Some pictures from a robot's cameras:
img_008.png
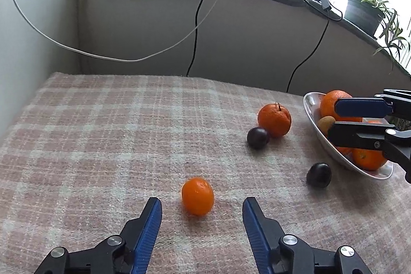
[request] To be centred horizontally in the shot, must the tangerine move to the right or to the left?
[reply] left
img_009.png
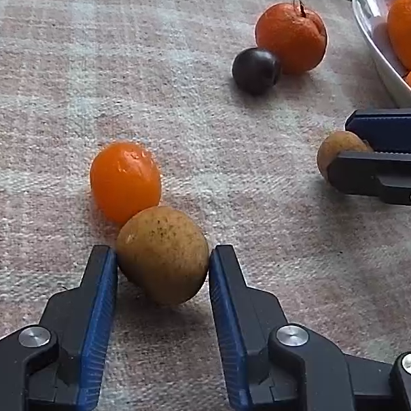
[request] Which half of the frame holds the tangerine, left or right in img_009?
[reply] left
